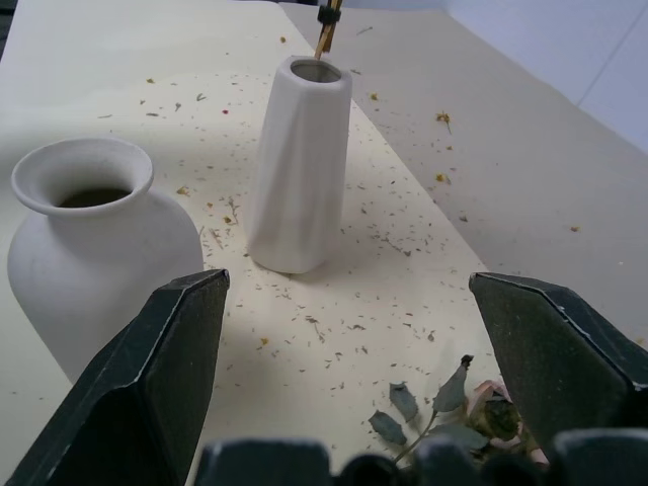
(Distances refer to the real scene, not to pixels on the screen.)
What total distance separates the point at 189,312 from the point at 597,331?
71mm

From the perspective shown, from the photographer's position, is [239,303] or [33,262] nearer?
[33,262]

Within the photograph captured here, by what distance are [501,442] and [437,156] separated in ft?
1.106

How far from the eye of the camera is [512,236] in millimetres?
397

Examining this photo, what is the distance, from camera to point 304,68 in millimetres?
235

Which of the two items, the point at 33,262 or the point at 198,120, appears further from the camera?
the point at 198,120

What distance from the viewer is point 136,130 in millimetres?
399

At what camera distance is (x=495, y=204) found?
1.413 ft

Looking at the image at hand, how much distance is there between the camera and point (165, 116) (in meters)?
0.425

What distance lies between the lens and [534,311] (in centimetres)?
7.7

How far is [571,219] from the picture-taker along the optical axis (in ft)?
1.438

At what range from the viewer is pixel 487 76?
0.700 meters

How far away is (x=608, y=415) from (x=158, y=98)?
48.6 cm

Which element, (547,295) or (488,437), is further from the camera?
(488,437)

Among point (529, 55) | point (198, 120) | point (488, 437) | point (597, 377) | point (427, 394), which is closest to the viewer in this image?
point (597, 377)

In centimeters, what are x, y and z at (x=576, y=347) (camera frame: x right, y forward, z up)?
(4.3, 6.6, -1.8)

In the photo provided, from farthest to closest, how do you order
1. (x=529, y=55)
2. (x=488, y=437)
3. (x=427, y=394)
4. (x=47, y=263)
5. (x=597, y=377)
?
(x=529, y=55) → (x=427, y=394) → (x=488, y=437) → (x=47, y=263) → (x=597, y=377)

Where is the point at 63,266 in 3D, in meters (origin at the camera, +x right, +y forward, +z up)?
(-0.094, 0.144, -0.009)

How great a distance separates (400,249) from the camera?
13.82 inches

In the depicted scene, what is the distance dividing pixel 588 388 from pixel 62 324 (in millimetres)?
168

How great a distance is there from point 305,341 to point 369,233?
0.417 ft

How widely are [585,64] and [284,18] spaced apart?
50.1 cm

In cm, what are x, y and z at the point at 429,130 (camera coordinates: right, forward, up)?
(14.2, 51.5, 14.5)
